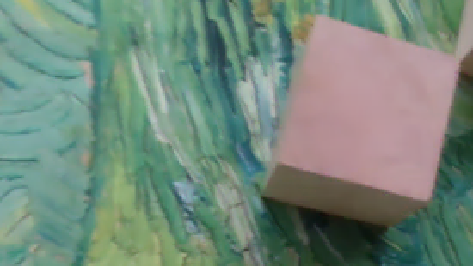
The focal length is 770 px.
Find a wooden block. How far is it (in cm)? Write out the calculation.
Pixel: (372, 88)
Edges: (287, 105), (440, 143)
Apparent span = √((440 − 287)² + (143 − 105)²) = 158 px
Physical span ≈ 5.8 cm
Depth = focal length × physical span ÷ apparent span = 770 × 5.8 ÷ 158 = 28.3 cm
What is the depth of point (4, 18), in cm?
32.2
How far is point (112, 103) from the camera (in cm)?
32.6
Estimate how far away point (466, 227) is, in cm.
34.9
